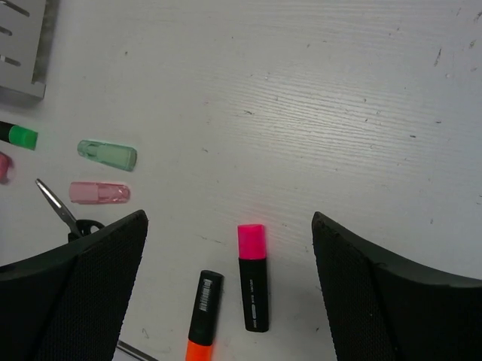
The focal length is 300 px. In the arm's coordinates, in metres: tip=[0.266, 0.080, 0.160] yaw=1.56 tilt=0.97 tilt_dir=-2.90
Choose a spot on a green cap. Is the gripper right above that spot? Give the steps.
Green cap: at (22, 137)
Where the gripper would land: (286, 208)
Error right in the image ≈ -0.354 m
Error up in the image ≈ 0.088 m
Image right, in the arm's axes = (cos(yaw), sin(yaw)) = (cos(1.56), sin(1.56)) = (0.011, 1.000)
Image up, in the arm's axes = (-sin(yaw), cos(yaw)) = (-1.000, 0.011)
Move = error right · image right + error up · image up = -0.354 · (0.011, 1.000) + 0.088 · (-1.000, 0.011) = (-0.092, -0.353) m
Goal = tip + move = (0.266, 0.080) + (-0.092, -0.353) = (0.174, -0.273) m
Distance to move = √((-0.092)² + (-0.353)²) = 0.365 m
Lined up (within 0.02 m)? 0.365 ≥ 0.02, so no
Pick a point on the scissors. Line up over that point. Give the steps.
Scissors: at (80, 227)
Where the gripper would land: (286, 208)
Error right in the image ≈ -0.260 m
Error up in the image ≈ -0.030 m
Image right, in the arm's axes = (cos(yaw), sin(yaw)) = (cos(1.56), sin(1.56)) = (0.011, 1.000)
Image up, in the arm's axes = (-sin(yaw), cos(yaw)) = (-1.000, 0.011)
Move = error right · image right + error up · image up = -0.260 · (0.011, 1.000) + (-0.030) · (-1.000, 0.011) = (0.027, -0.260) m
Goal = tip + move = (0.266, 0.080) + (0.027, -0.260) = (0.293, -0.180) m
Distance to move = √(0.027² + (-0.260)²) = 0.261 m
Lined up to begin with (within 0.02 m)? 0.261 ≥ 0.02, so no
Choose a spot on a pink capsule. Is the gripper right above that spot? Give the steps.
Pink capsule: at (83, 192)
Where the gripper would land: (286, 208)
Error right in the image ≈ -0.249 m
Error up in the image ≈ 0.014 m
Image right, in the arm's axes = (cos(yaw), sin(yaw)) = (cos(1.56), sin(1.56)) = (0.011, 1.000)
Image up, in the arm's axes = (-sin(yaw), cos(yaw)) = (-1.000, 0.011)
Move = error right · image right + error up · image up = -0.249 · (0.011, 1.000) + 0.014 · (-1.000, 0.011) = (-0.017, -0.249) m
Goal = tip + move = (0.266, 0.080) + (-0.017, -0.249) = (0.249, -0.169) m
Distance to move = √((-0.017)² + (-0.249)²) = 0.250 m
Lined up (within 0.02 m)? 0.250 ≥ 0.02, so no
